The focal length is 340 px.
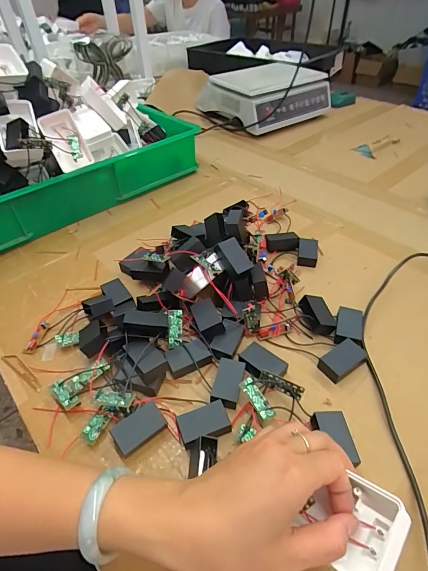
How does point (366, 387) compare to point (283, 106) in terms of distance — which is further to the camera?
point (283, 106)

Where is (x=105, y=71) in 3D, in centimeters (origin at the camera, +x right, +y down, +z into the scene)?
(-38.0, -74.6, 118.7)

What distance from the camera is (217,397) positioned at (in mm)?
349

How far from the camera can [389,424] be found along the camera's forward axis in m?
0.340

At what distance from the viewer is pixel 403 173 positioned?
0.734 m

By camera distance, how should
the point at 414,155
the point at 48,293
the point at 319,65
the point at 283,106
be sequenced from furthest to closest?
the point at 319,65 → the point at 283,106 → the point at 414,155 → the point at 48,293

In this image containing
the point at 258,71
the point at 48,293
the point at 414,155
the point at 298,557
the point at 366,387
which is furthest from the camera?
the point at 258,71

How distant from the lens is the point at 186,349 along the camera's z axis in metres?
0.394

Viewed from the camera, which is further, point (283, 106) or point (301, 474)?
point (283, 106)

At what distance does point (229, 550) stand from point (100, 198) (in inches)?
22.70

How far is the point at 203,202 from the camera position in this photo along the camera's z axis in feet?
2.208

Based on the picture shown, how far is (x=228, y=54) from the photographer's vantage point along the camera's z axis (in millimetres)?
1369

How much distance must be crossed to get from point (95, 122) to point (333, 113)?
2.373ft

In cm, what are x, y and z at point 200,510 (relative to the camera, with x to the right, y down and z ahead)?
(-0.8, 13.9, 21.0)

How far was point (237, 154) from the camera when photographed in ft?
2.734

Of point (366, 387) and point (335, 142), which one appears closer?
point (366, 387)

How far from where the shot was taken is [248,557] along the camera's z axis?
199 mm

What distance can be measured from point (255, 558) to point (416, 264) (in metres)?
0.436

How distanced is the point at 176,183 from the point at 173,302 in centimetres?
37.7

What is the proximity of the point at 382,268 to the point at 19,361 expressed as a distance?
50.5cm

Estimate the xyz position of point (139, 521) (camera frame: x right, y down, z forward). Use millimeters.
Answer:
(-46, 146, 211)

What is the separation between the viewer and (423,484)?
300mm

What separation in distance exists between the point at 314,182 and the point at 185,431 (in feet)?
1.956
